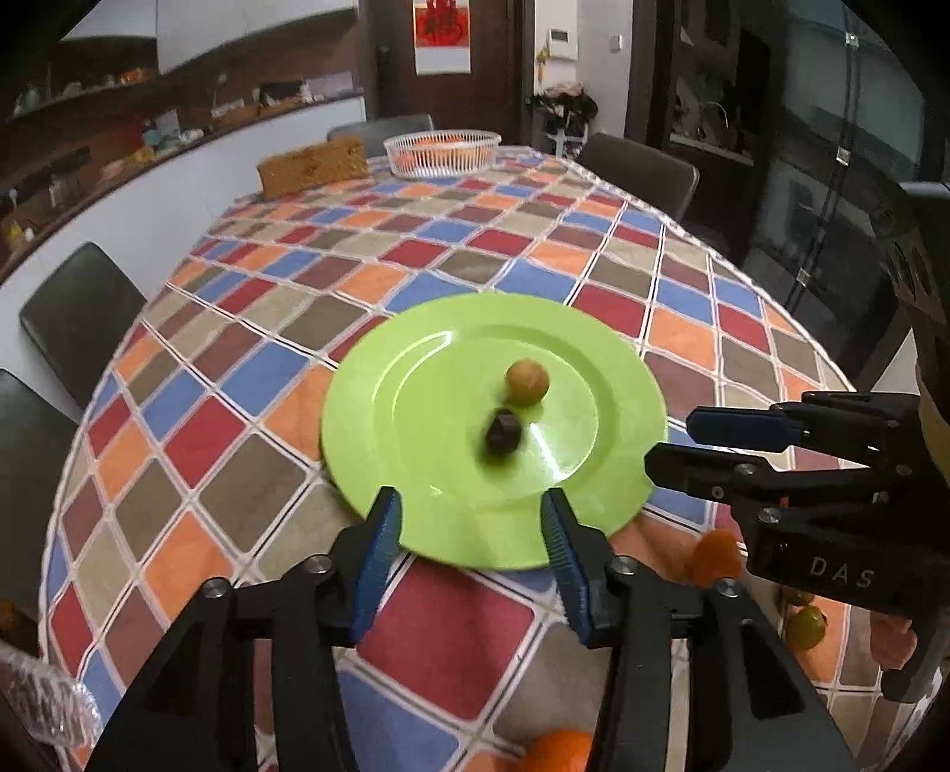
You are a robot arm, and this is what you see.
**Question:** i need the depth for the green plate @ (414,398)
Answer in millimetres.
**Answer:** 241

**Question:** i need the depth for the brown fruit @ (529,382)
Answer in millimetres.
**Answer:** 221

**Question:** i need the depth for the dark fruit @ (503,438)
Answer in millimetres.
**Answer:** 202

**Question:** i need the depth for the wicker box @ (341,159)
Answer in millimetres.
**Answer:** 651

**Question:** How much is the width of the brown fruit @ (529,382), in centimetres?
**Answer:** 2.7

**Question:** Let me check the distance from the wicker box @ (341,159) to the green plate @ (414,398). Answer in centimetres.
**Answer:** 72.7

